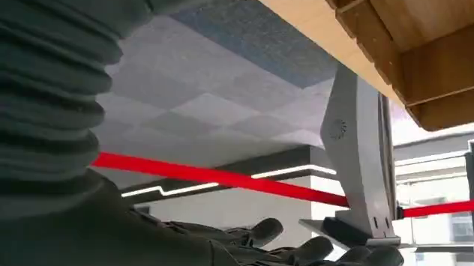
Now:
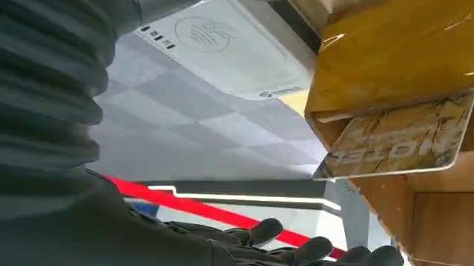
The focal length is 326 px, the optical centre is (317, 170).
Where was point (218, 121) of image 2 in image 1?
[191, 105]
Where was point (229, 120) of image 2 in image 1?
[202, 102]
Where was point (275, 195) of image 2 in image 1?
[263, 170]
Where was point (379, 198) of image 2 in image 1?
[373, 49]
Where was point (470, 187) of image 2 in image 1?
[445, 30]
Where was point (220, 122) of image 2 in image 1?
[192, 106]
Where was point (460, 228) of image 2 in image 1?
[443, 65]
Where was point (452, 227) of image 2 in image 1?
[436, 68]
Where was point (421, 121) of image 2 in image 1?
out of view
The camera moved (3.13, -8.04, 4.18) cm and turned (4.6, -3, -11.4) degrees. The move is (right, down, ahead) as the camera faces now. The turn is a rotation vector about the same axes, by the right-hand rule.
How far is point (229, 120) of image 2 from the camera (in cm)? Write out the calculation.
Same point in image 1: (202, 102)
Lens distortion: small
With the camera's turn undone = (202, 102) rotated by (-4.6, 3, 11.4) degrees = (235, 111)
Disparity in y = 111 − 120 = -9 px, too small to triangulate
Depth ≈ 236.9 cm
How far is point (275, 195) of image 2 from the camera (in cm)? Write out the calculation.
Same point in image 1: (263, 170)
Lens distortion: small
With the camera's turn undone = (263, 170) rotated by (-4.6, 3, 11.4) degrees = (279, 187)
Disparity in y = 187 − 195 = -8 px, too small to triangulate
Depth ≈ 358.4 cm
